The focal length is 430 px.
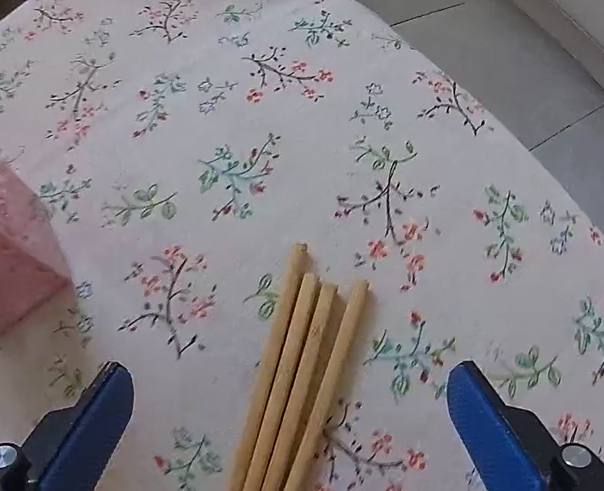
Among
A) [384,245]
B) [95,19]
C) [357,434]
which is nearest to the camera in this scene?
[357,434]

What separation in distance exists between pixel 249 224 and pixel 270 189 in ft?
0.074

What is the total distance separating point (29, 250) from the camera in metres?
0.175

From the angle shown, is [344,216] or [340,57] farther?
[340,57]

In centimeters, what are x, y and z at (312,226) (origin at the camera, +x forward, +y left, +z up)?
(21.8, -0.5, 1.0)

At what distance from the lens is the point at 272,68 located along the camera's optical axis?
0.259 meters

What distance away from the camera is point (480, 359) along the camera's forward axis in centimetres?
19.0

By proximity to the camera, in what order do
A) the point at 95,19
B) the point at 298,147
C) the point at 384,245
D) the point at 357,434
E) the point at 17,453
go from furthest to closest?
the point at 95,19
the point at 298,147
the point at 384,245
the point at 357,434
the point at 17,453

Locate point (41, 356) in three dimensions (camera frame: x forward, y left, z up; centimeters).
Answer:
(19.6, 14.0, -5.9)

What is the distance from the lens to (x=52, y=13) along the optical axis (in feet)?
0.935

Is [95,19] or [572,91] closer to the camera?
[95,19]

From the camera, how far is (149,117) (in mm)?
248

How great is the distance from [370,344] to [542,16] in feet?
2.410

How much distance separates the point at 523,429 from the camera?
3.10 inches

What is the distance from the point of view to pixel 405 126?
23.8 cm

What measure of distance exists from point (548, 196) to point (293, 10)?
0.214m

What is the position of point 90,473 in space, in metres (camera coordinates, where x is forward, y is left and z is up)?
(0.079, 0.048, -0.051)

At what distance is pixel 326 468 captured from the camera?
0.175 m

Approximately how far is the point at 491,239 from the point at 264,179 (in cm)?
12.5

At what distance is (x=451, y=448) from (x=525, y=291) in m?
0.088

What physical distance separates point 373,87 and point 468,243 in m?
0.110

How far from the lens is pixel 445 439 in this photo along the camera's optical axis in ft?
0.582

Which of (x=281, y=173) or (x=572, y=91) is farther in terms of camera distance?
(x=572, y=91)
